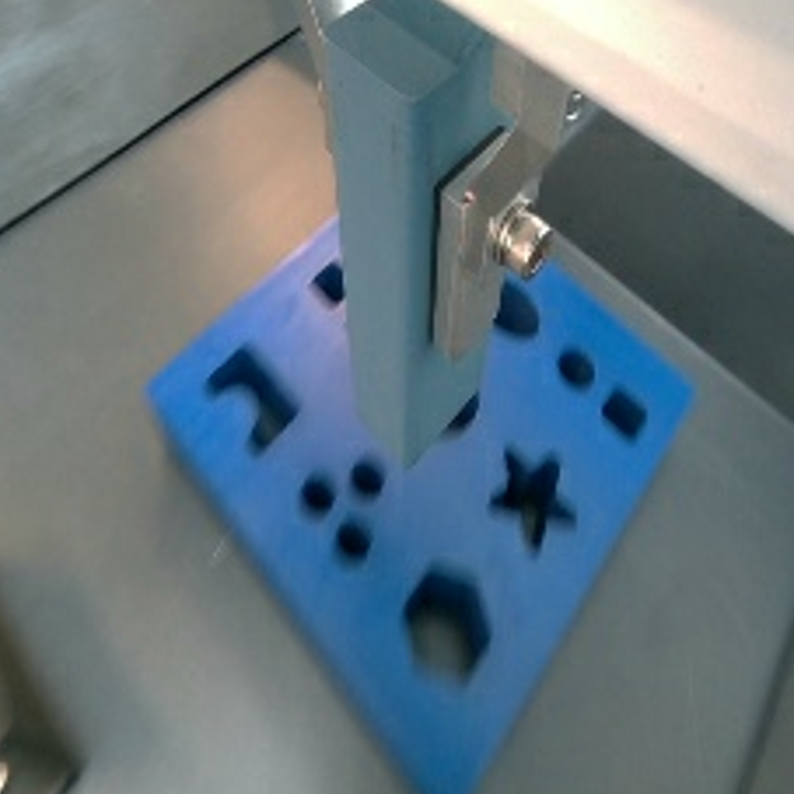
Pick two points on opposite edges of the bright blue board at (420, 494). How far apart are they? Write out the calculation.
Real size ≈ 22.7 cm
Edges: (292, 604), (616, 327)
Size in pixels = √((616 − 292)² + (604 − 327)²) = 426 px
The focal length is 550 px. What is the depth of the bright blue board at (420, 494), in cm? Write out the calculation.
Distance from the camera = focal length × real size ÷ size in pixels = 550 × 22.7 ÷ 426 = 29.3 cm
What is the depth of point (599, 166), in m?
0.401
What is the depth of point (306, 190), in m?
0.449
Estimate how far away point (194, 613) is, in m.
0.304
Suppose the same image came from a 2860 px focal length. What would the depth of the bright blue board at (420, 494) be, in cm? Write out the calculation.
Distance from the camera = focal length × real size ÷ size in pixels = 2860 × 22.7 ÷ 426 = 152.4 cm
